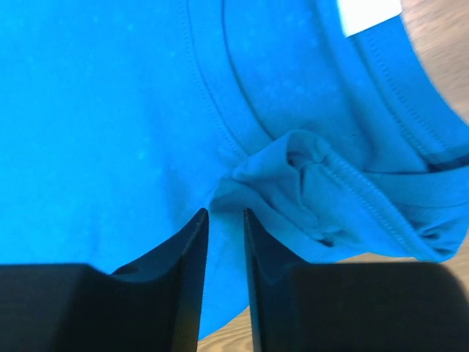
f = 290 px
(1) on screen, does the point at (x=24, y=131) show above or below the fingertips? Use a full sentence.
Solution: The point at (x=24, y=131) appears above the fingertips in the picture.
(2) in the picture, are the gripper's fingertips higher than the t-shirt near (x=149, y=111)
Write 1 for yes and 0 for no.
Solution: 0.
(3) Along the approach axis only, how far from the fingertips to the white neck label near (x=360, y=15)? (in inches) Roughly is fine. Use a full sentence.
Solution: Counting only the direction the gripper points, the white neck label near (x=360, y=15) is ahead of the jaw tips by 2in.
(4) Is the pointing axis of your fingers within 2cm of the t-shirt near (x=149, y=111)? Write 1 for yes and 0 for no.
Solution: 0
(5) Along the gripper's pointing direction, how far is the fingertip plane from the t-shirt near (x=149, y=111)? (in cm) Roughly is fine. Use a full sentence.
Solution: Only counting the approach direction, the t-shirt near (x=149, y=111) is forward of the fingertip plane by 5cm.
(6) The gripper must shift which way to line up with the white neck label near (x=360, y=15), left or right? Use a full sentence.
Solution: Relative to the gripper, the white neck label near (x=360, y=15) is on the right.
